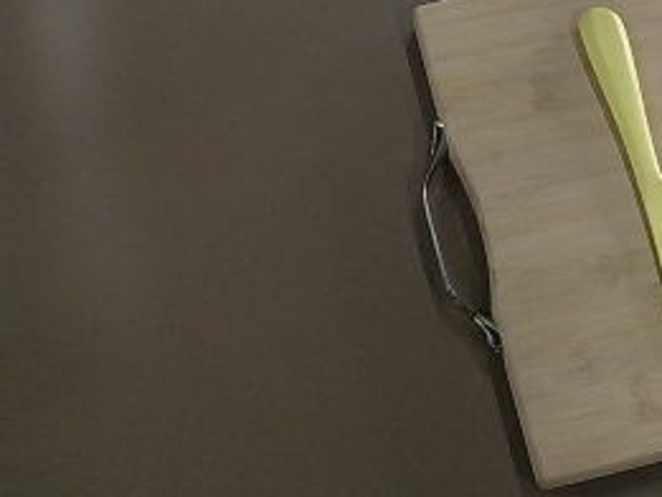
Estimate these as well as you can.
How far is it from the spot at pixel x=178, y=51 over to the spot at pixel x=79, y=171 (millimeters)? 76 mm
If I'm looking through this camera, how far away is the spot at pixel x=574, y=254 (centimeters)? 52 cm
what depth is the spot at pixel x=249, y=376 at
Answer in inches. 21 in
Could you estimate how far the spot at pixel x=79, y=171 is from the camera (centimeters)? 58 cm
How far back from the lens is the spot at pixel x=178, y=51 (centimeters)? 60 cm
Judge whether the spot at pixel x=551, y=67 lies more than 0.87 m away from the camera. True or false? False
